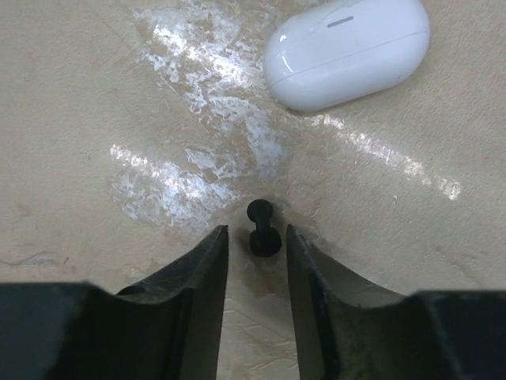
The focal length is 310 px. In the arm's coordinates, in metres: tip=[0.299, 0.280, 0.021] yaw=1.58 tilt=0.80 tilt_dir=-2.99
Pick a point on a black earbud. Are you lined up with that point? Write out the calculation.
Black earbud: pixel (266, 245)
Where the gripper would land if lowered vertically: (257, 230)
Error right in the picture ≈ 0.004 m
Error up in the picture ≈ -0.007 m
Picture right, in the arm's axes = (cos(yaw), sin(yaw)) = (cos(1.58), sin(1.58)) = (-0.009, 1.000)
Picture up, in the arm's axes = (-sin(yaw), cos(yaw)) = (-1.000, -0.009)
Move = error right · picture right + error up · picture up = 0.004 · (-0.009, 1.000) + (-0.007) · (-1.000, -0.009) = (0.007, 0.004) m
Target = tip + move = (0.299, 0.280) + (0.007, 0.004) = (0.306, 0.284) m
Distance to move = √(0.007² + 0.004²) = 0.008 m
Lined up (within 0.02 m)? 0.008 < 0.02, so yes
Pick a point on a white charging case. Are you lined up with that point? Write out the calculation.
White charging case: pixel (345, 51)
Where the gripper would land if lowered vertically: (257, 230)
Error right in the picture ≈ 0.038 m
Error up in the picture ≈ 0.076 m
Picture right, in the arm's axes = (cos(yaw), sin(yaw)) = (cos(1.58), sin(1.58)) = (-0.009, 1.000)
Picture up, in the arm's axes = (-sin(yaw), cos(yaw)) = (-1.000, -0.009)
Move = error right · picture right + error up · picture up = 0.038 · (-0.009, 1.000) + 0.076 · (-1.000, -0.009) = (-0.076, 0.037) m
Target = tip + move = (0.299, 0.280) + (-0.076, 0.037) = (0.223, 0.317) m
Distance to move = √((-0.076)² + 0.037²) = 0.085 m
Lined up (within 0.02 m)? 0.085 ≥ 0.02, so no
